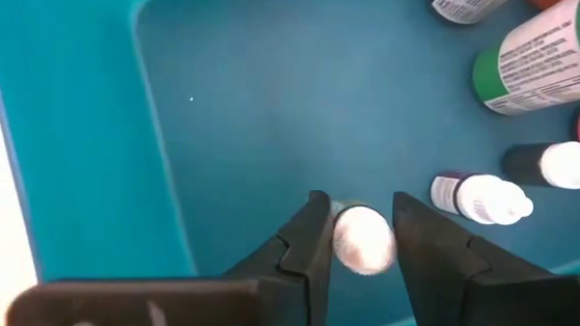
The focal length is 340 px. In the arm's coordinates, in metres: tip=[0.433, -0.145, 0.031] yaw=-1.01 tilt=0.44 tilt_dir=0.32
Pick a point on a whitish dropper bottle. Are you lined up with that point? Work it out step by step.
Whitish dropper bottle: pixel (362, 242)
Going straight down, the gripper lands at: (362, 202)
Offset right in the picture ~ -0.004 m
Offset up in the picture ~ -0.009 m
Picture right, in the arm's axes = (cos(yaw), sin(yaw)) = (cos(-1.01), sin(-1.01)) = (0.532, -0.847)
Picture up, in the arm's axes = (-sin(yaw), cos(yaw)) = (0.847, 0.532)
Move = offset right * picture right + offset up * picture up = -0.004 * (0.532, -0.847) + (-0.009) * (0.847, 0.532) = (-0.010, -0.001) m
New position = tip + move = (0.433, -0.145) + (-0.010, -0.001) = (0.423, -0.146) m
Distance to move = sqrt((-0.010)**2 + (-0.001)**2) = 0.010 m
Lined up (within 0.02 m)? 0.010 < 0.02, so yes
